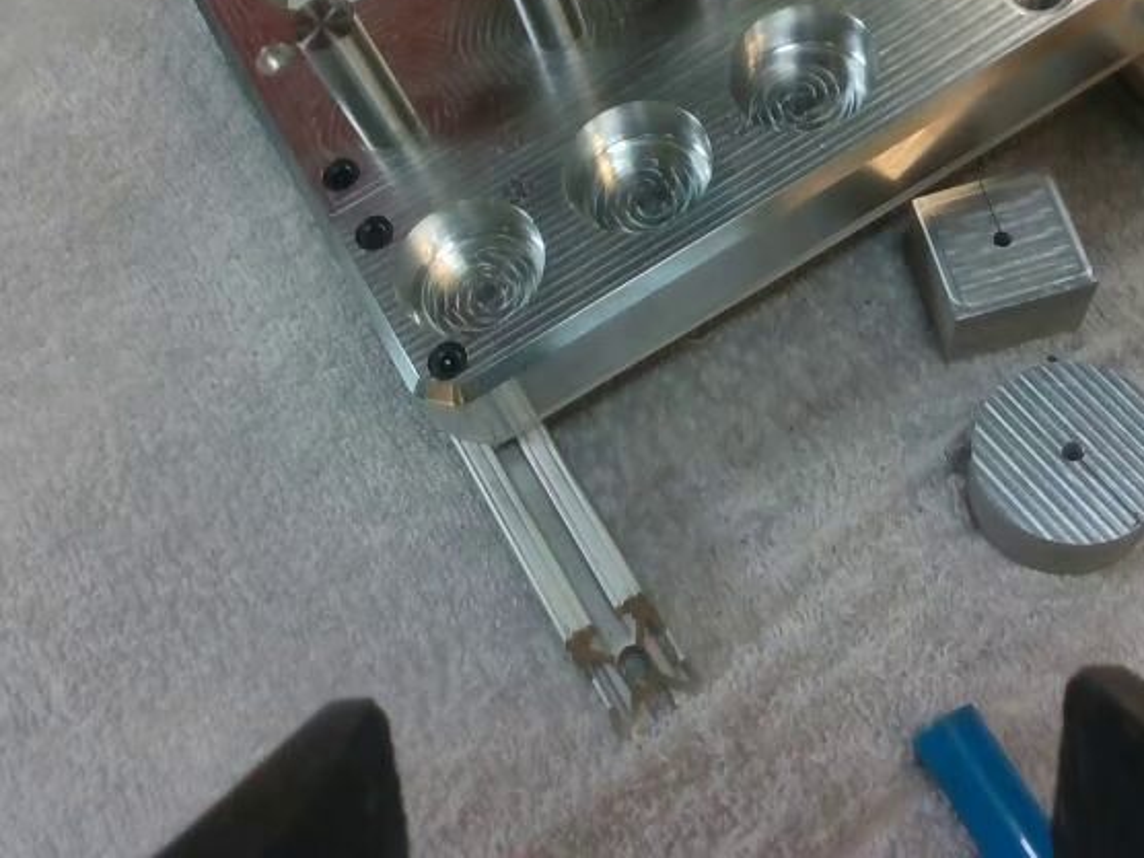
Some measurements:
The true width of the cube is 45 mm.
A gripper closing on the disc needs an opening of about 54 mm.
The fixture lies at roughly 341 mm from the camera.
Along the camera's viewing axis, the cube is 339 mm out.
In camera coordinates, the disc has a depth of 316 mm.
